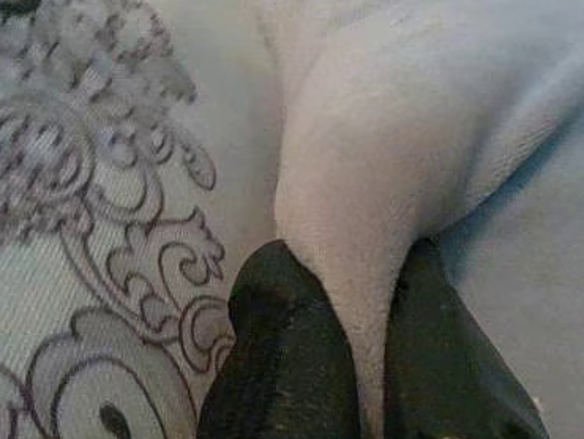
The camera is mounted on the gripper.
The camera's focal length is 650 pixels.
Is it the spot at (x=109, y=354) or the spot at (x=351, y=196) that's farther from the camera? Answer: the spot at (x=109, y=354)
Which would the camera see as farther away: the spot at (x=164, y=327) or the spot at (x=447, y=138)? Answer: the spot at (x=164, y=327)
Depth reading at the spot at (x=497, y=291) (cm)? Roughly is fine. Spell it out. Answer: ten centimetres
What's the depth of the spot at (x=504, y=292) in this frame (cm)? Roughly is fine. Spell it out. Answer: ten centimetres
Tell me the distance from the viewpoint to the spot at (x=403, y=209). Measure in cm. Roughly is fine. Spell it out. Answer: eight centimetres
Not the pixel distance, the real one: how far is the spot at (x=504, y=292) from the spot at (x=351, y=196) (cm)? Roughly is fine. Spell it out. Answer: three centimetres
